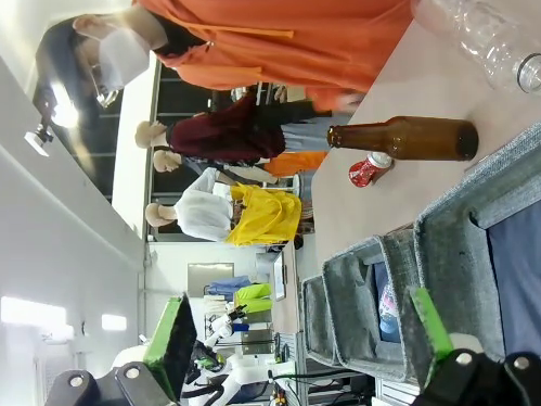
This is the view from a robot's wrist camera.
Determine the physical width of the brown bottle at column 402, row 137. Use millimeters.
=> Approx. 50mm
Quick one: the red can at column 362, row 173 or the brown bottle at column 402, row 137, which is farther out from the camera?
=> The red can
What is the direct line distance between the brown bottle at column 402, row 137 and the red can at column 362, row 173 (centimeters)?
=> Approx. 32.8cm
